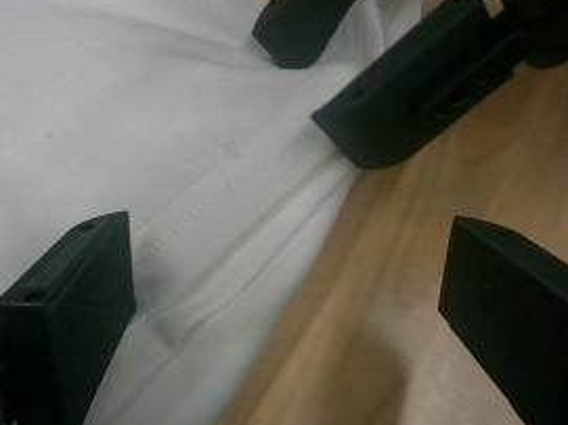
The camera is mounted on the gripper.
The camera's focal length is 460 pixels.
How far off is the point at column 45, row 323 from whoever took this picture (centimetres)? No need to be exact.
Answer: 6 cm
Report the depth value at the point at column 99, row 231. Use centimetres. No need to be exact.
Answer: 8 cm
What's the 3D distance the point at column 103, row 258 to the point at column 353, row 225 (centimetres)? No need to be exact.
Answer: 8 cm
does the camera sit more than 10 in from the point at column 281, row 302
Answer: no
